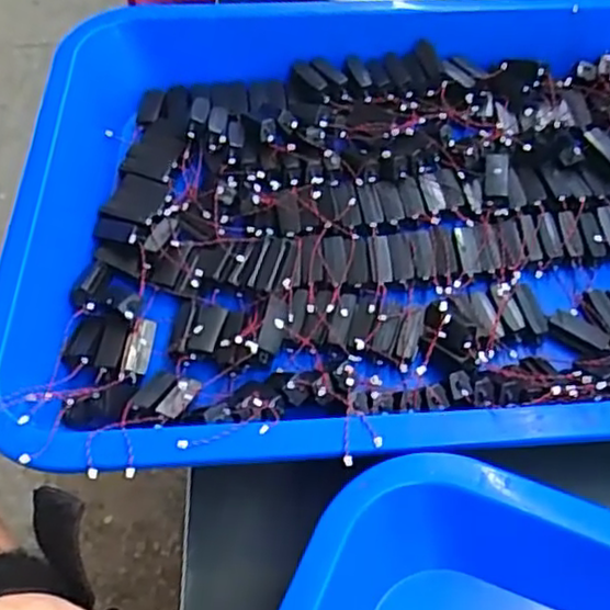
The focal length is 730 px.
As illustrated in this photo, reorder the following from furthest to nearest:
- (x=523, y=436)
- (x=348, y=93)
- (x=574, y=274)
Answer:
(x=348, y=93) > (x=574, y=274) > (x=523, y=436)

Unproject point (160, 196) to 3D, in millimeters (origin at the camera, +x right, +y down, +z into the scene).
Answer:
(-71, -54, 376)

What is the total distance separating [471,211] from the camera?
1.175 feet

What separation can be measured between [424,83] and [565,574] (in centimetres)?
26.2

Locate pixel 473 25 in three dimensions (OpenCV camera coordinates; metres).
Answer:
(0.096, -0.159, 0.406)

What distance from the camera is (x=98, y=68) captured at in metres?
0.40

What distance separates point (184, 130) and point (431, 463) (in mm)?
231

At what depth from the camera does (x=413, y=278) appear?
0.34m

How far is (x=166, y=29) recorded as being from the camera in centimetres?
41.2

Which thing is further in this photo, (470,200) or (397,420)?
(470,200)

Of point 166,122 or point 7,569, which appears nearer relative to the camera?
point 7,569

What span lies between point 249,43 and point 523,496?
0.29 metres

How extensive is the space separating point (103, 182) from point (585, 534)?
0.28 metres

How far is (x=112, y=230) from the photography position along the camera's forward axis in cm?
35.9

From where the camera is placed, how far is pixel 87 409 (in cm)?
29.6

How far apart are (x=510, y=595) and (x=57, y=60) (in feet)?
1.10

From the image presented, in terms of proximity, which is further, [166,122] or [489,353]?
[166,122]

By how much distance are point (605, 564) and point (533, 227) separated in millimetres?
165

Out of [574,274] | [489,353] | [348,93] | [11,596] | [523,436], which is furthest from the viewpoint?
[348,93]

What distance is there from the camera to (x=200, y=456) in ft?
0.88

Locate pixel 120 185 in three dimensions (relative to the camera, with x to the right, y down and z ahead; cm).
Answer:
(-9.4, -6.1, 38.7)

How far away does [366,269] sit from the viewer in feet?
1.12

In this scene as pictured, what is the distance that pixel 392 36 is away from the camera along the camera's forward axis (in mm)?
407
